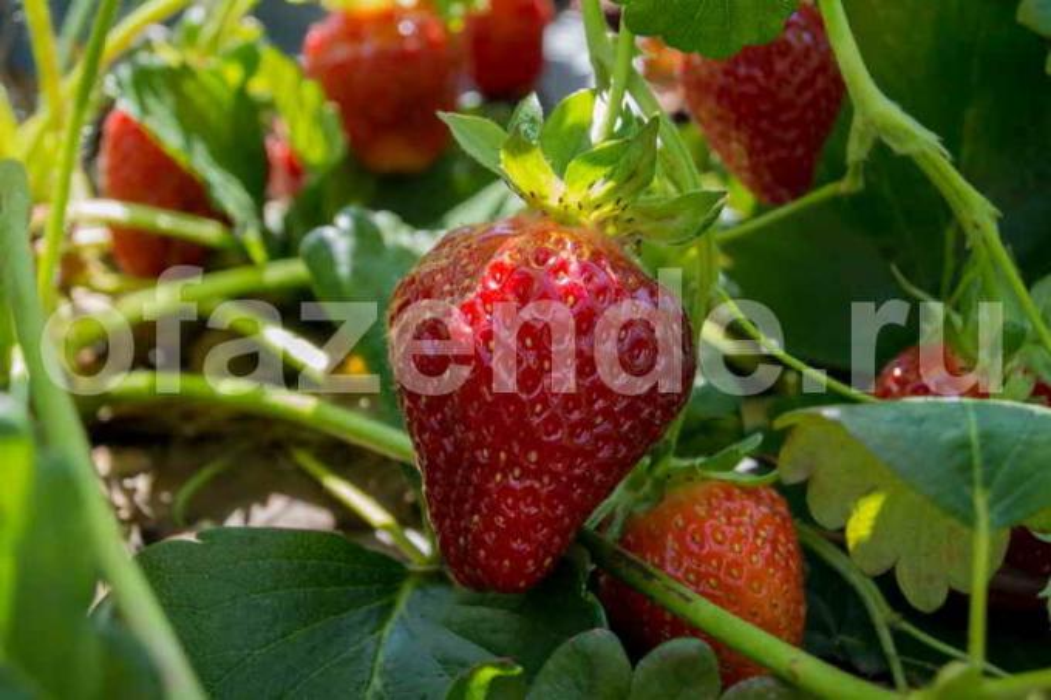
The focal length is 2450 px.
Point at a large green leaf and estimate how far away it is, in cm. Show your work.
Position in the image: (206, 129)
Opposite edges: (144, 54), (266, 255)
Apparent span = √((266 − 144)² + (255 − 54)²) = 235 px
Physical span ≈ 4.0 cm
Distance = focal length × physical span / apparent span = 2450 × 4.0 / 235 = 41.7 cm
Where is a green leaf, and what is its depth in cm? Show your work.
Position in the image: (883, 507)
Opposite edges: (784, 417), (969, 587)
Apparent span = √((969 − 784)² + (587 − 417)²) = 251 px
Physical span ≈ 2.9 cm
Distance = focal length × physical span / apparent span = 2450 × 2.9 / 251 = 28.3 cm
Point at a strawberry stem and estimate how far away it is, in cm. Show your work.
Position in the image: (260, 407)
Opposite edges: (87, 400), (411, 444)
Apparent span = √((411 − 87)² + (444 − 400)²) = 327 px
Physical span ≈ 4.9 cm
Distance = focal length × physical span / apparent span = 2450 × 4.9 / 327 = 36.7 cm
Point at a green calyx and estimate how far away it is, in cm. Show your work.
Position in the image: (588, 170)
Opposite edges: (442, 115), (714, 220)
Apparent span = √((714 − 442)² + (220 − 115)²) = 292 px
Physical span ≈ 3.4 cm
Distance = focal length × physical span / apparent span = 2450 × 3.4 / 292 = 28.5 cm
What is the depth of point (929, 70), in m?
0.352
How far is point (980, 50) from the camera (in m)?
0.351
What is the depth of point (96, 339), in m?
0.411
